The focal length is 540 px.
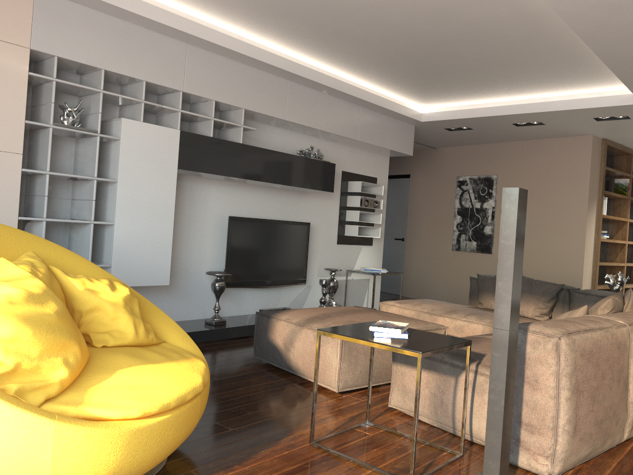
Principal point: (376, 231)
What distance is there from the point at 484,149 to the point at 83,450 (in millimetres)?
7280

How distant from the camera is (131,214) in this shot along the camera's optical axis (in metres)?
4.20

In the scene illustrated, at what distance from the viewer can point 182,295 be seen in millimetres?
5013

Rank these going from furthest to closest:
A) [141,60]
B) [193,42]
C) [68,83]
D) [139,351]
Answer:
[193,42] → [141,60] → [68,83] → [139,351]

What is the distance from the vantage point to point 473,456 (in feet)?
8.62

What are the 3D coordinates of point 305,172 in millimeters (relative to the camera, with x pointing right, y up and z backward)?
(-739, 614, -5642)

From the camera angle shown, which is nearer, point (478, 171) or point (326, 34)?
point (326, 34)

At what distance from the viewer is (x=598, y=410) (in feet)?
8.43

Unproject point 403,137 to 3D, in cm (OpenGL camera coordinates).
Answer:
(36, 122, -701)

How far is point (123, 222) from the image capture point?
163 inches

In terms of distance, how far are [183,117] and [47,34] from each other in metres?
1.25

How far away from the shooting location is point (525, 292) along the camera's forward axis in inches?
184

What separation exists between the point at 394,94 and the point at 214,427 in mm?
4589

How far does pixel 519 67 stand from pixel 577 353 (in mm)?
3397

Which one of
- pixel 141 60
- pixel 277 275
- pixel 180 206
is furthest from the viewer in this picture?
pixel 277 275

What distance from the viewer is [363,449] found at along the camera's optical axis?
2.62 metres

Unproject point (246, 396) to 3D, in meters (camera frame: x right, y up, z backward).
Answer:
(-0.79, -1.00, -3.31)

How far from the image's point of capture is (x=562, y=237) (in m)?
7.22

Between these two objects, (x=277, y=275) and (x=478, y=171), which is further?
(x=478, y=171)

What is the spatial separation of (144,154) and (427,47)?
2.52m

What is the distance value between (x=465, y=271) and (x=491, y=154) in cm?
180

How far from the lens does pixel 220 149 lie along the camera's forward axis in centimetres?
481

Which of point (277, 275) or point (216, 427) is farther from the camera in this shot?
point (277, 275)
